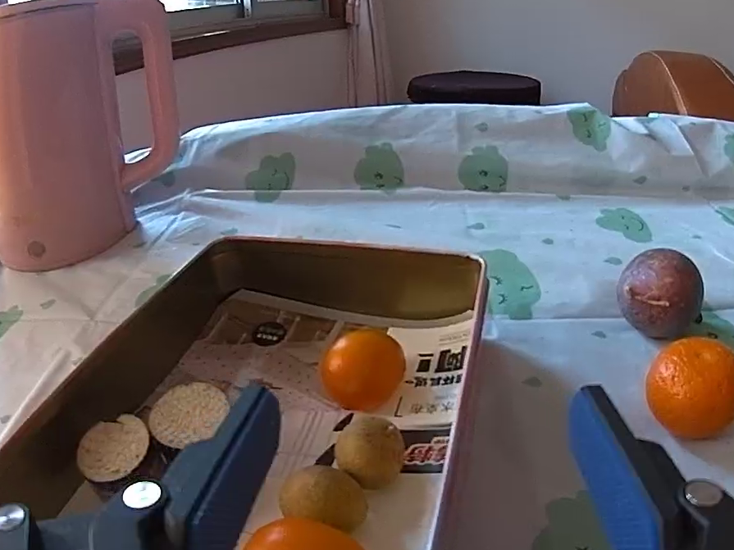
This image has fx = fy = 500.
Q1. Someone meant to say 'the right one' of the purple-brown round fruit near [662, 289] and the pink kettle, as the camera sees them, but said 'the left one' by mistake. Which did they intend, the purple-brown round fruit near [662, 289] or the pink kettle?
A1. the purple-brown round fruit

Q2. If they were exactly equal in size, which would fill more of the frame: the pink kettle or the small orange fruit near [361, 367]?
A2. the small orange fruit

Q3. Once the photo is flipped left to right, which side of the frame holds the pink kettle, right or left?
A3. right

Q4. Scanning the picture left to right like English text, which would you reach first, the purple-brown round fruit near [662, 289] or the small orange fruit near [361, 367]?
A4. the small orange fruit

